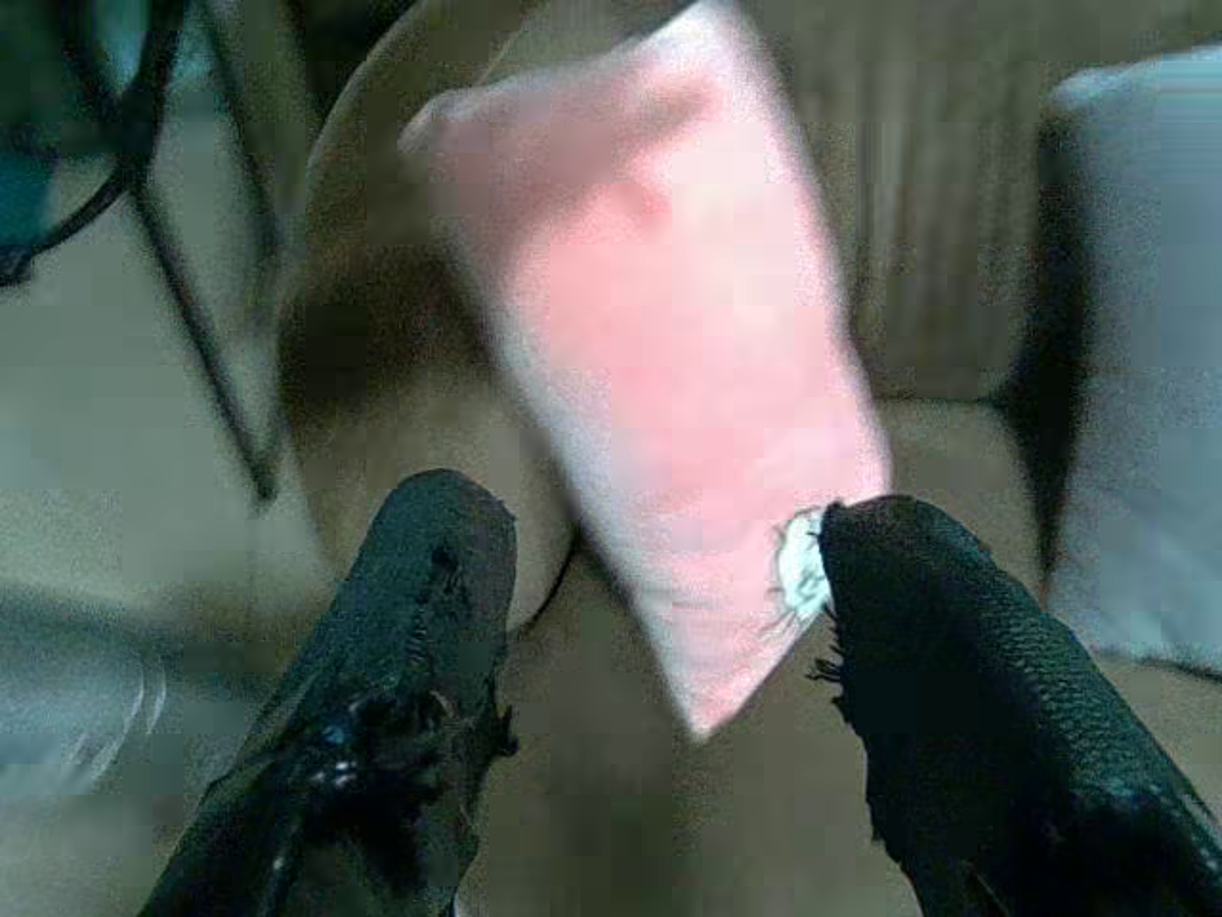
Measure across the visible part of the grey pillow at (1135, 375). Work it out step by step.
Actual size ≈ 37.8 cm
Edges: (1135, 65), (1135, 656)
Size in the image = 656 - 65 = 591 px
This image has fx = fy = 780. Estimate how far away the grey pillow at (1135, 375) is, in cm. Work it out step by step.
Distance = focal length × actual size / size in the image = 780 × 37.8 / 591 = 49.9 cm
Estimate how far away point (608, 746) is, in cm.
47.6
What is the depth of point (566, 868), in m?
0.444
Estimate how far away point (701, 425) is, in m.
0.404
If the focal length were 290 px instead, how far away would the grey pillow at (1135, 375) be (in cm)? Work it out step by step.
Distance = focal length × actual size / size in the image = 290 × 37.8 / 591 = 18.5 cm
